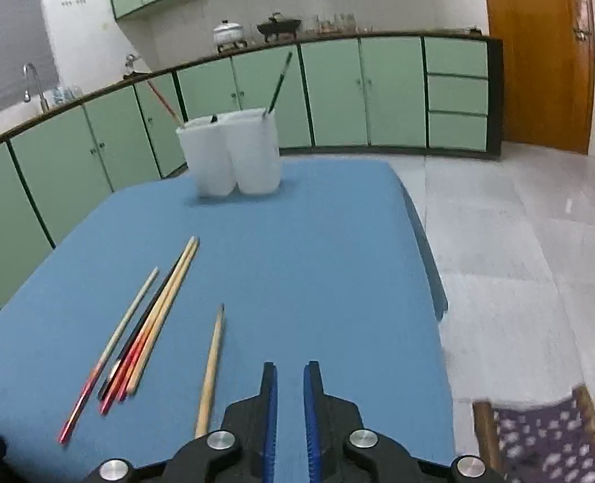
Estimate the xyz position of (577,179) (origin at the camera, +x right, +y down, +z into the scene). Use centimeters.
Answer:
(174.1, -45.2, 163.6)

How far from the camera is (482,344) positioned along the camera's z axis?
2.694ft

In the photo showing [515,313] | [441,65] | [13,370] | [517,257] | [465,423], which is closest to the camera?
[13,370]

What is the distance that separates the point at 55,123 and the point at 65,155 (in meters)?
0.186

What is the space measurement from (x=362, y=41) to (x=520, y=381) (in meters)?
1.874

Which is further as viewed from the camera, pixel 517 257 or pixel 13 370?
pixel 517 257

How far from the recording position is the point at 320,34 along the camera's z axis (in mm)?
1937

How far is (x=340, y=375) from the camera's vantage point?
24.4 cm

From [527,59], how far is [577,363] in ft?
7.312

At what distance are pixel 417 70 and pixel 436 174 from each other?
2.086ft

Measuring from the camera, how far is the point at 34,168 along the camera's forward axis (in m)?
1.306

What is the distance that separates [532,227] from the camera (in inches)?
49.36

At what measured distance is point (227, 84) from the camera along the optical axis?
7.174 feet

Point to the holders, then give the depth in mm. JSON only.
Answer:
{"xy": [230, 157], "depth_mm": 531}

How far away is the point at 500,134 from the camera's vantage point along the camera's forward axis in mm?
1793

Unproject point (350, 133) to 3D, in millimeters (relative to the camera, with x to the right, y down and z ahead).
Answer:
(336, -696, 2139)

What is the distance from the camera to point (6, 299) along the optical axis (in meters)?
1.175

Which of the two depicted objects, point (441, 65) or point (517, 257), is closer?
point (517, 257)
